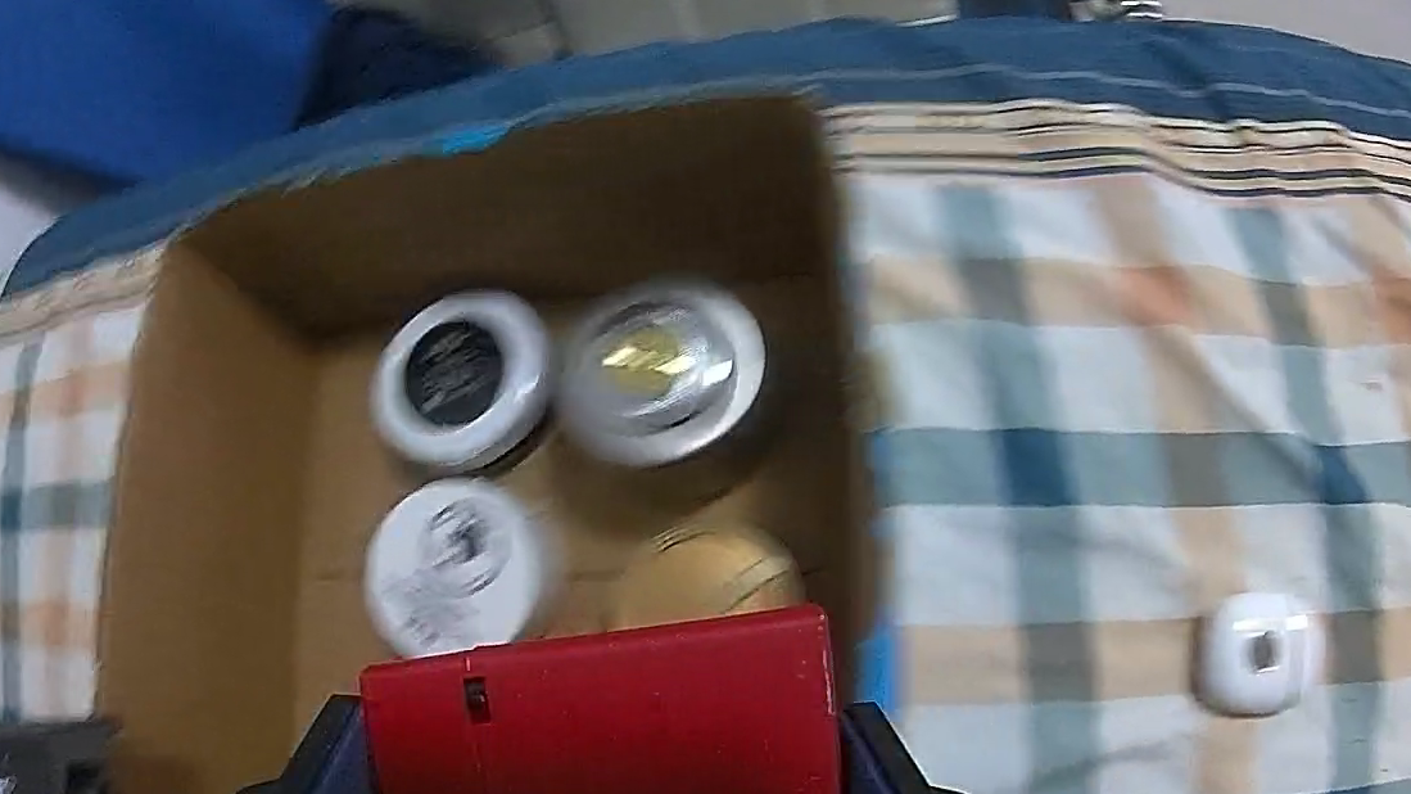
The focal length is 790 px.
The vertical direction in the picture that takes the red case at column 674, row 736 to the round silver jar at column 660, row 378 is up.
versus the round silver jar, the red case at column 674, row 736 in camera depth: closer
